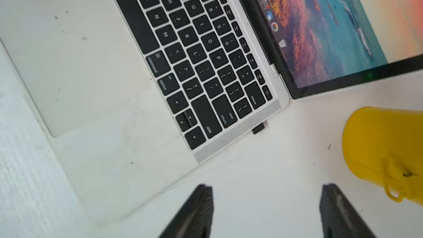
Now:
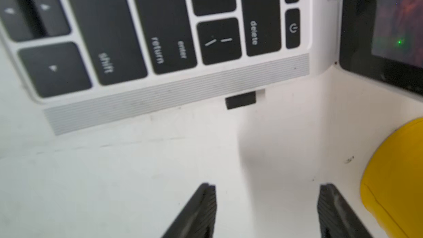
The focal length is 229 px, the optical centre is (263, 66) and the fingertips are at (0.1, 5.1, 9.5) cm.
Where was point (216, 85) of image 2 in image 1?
[247, 125]
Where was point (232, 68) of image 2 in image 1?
[250, 116]
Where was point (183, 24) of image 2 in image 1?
[229, 106]
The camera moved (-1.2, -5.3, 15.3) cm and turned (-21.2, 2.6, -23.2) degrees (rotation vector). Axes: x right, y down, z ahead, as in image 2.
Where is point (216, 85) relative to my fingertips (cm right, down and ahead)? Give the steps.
Same point in image 1: (247, 125)
Lens distortion: small
Corrected for the turn = (247, 125) rotated by (21.2, -2.6, 23.2) degrees = (232, 28)
Parallax in y = 28 - 85 = -57 px
Pixels from centre = 28 - 66 = -38 px
Depth = (focal length · move down - pixels from centre · move ahead) / parallax = (229 · (-5.3) - (-38) · 15.3) / (-57) = (-1213.7 - (-581.4)) / (-57) = -632.3 / (-57) = 11.1 cm
Right of the camera = (x - centre x) · depth / focal length = (216 - 263) · 11.1 / 229 = -2.3 cm
Down from the camera = (y - centre y) · depth / focal length = (85 - 66) · 11.1 / 229 = 0.9 cm
Offset = (right, down, depth) - fingertips = (-2.3, 0.9, 11.1) - (0.1, 5.1, 9.5) = (-2.4, -4.2, 1.6) cm
Between the fingers? no
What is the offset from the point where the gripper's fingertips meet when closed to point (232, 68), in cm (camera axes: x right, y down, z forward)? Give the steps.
Same point in image 1: (250, 116)
Lens distortion: small, but non-square pixels can throw off triangulation
Estimated depth ≈ 10.1 cm
Right of the camera = (x - centre x) · depth / focal length = (232 - 263) · 10.1 / 229 = -1.4 cm
Down from the camera = (y - centre y) · depth / focal length = (68 - 66) · 10.1 / 229 = 0.1 cm
Offset = (right, down, depth) - fingertips = (-1.4, 0.1, 10.1) - (0.1, 5.1, 9.5) = (-1.5, -5.0, 0.6) cm
Between the fingers? no
